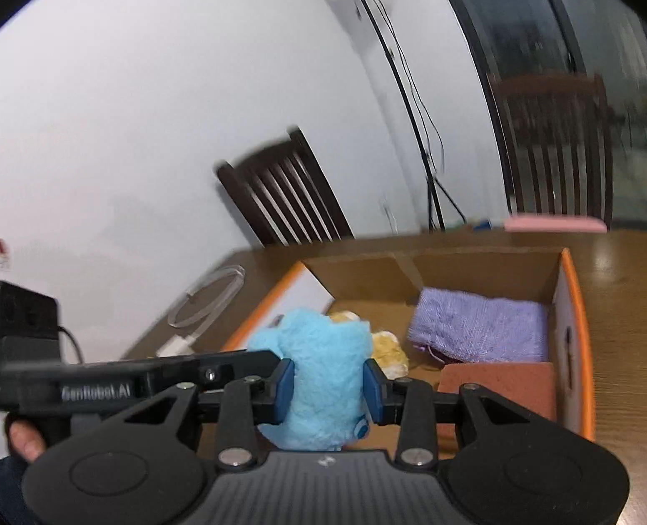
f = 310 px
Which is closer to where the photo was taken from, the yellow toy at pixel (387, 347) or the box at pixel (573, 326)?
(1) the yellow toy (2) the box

2

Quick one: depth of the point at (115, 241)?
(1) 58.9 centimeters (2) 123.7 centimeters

1

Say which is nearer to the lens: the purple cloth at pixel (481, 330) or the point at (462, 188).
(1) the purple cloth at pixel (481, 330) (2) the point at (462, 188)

1

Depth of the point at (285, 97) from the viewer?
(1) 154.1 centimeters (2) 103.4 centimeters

2

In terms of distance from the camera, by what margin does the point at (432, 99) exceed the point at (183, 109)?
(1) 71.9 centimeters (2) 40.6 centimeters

1

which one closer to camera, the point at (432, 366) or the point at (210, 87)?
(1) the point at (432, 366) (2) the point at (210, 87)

1

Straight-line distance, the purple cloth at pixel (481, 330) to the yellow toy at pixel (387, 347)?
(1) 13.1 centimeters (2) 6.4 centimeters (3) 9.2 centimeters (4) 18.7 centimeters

3

